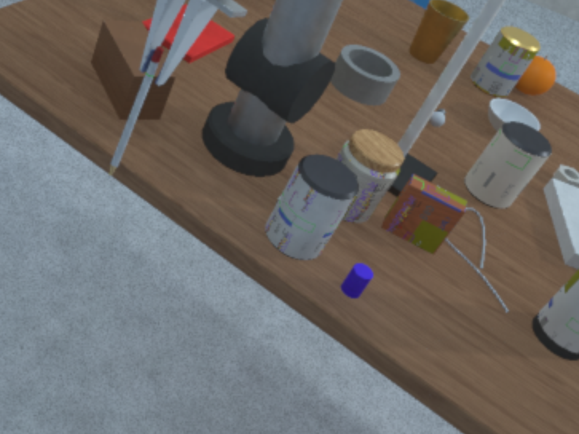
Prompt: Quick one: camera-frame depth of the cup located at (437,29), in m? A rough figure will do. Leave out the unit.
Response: 1.44

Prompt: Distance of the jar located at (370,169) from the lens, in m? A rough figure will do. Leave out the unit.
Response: 0.99

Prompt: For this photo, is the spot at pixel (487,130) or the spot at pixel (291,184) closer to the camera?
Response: spot at pixel (291,184)

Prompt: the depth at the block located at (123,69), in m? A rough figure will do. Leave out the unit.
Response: 0.99

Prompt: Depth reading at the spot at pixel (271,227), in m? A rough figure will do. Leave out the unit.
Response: 0.95

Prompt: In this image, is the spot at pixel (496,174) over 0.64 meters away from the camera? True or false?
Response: true

